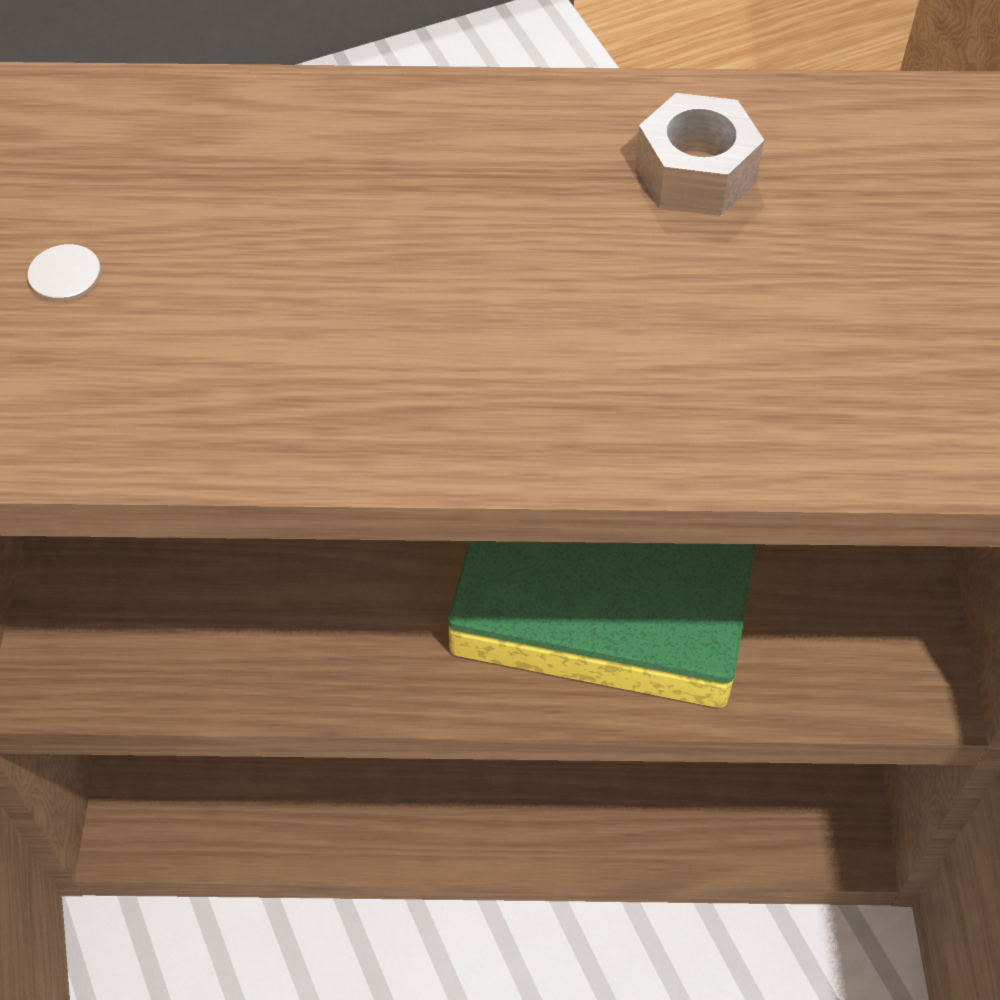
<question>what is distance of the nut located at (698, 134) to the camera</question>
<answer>Roughly 47.3 cm</answer>
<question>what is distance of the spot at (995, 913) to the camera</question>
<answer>Roughly 53.6 cm</answer>
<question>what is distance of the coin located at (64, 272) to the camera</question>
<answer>Roughly 44.7 cm</answer>
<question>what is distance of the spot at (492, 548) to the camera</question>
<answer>Roughly 53.1 cm</answer>
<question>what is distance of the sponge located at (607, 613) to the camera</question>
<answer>Roughly 51.7 cm</answer>
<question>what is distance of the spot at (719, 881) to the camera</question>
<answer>Roughly 63.3 cm</answer>
